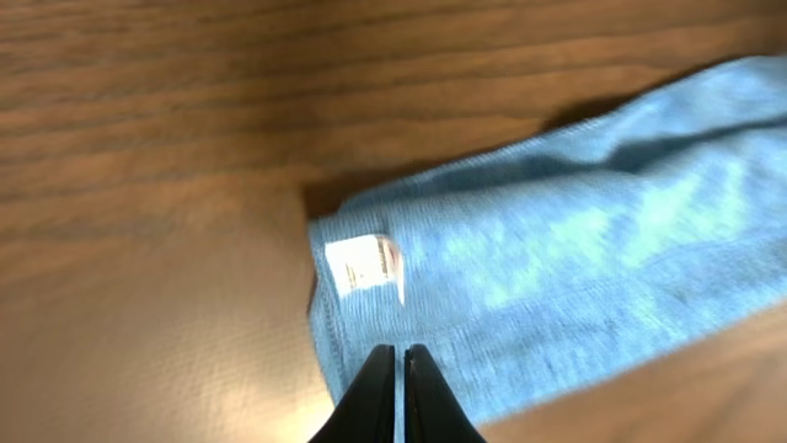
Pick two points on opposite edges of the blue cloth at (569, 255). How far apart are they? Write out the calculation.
True size ≈ 12.4 cm
Opposite edges: (528, 140), (612, 376)
Size in the image = sqrt((612 - 528)^2 + (376 - 140)^2) = 251 px
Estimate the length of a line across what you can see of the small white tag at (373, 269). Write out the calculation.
True size ≈ 2.9 cm
Opposite edges: (330, 271), (403, 269)
Size in the image = sqrt((403 - 330)^2 + (271 - 269)^2) = 73 px
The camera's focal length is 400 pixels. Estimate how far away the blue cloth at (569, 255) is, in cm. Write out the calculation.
Depth = focal length * true size / size in the image = 400 * 12.4 / 251 = 19.8 cm
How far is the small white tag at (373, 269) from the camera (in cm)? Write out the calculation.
Depth = focal length * true size / size in the image = 400 * 2.9 / 73 = 15.9 cm
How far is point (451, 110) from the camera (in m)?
0.185
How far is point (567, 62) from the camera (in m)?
0.196
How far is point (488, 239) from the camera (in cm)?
16.9
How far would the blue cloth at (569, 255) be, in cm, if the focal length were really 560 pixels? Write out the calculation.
Depth = focal length * true size / size in the image = 560 * 12.4 / 251 = 27.7 cm
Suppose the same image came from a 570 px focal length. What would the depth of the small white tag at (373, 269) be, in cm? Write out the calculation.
Depth = focal length * true size / size in the image = 570 * 2.9 / 73 = 22.6 cm
